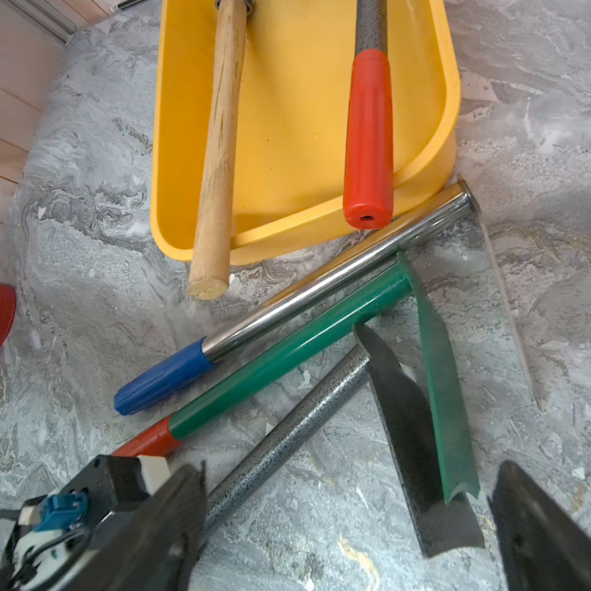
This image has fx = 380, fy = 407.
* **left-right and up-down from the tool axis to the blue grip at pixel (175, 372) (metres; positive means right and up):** [-0.153, -0.131]
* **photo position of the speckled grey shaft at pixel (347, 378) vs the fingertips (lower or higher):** higher
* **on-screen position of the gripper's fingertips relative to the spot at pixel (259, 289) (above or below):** below
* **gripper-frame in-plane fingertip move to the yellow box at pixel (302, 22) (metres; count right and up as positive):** [-0.052, 0.128]
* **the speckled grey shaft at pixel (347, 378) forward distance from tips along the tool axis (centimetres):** 13.6
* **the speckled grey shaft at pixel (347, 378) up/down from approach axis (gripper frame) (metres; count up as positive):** -0.086
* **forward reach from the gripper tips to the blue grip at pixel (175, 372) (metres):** 0.191
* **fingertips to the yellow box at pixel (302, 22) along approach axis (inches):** 15.1
